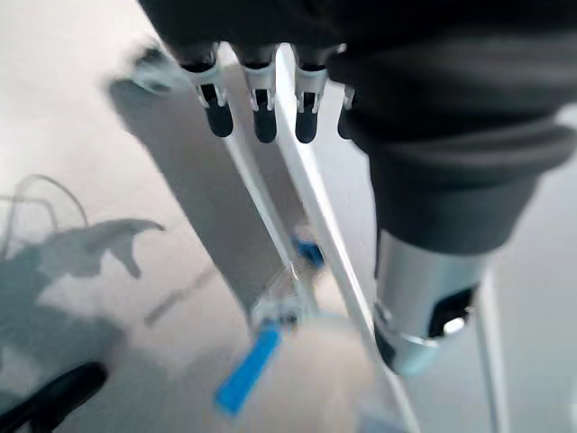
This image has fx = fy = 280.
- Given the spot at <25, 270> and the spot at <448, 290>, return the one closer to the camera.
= spot at <448, 290>
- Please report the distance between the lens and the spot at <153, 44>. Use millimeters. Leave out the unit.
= 584
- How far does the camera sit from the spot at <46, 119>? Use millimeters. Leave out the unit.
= 507
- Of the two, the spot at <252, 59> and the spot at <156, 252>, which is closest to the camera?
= spot at <252, 59>
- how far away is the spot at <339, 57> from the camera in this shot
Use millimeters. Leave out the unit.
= 59
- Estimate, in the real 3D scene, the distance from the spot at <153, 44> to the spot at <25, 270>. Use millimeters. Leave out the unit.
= 493
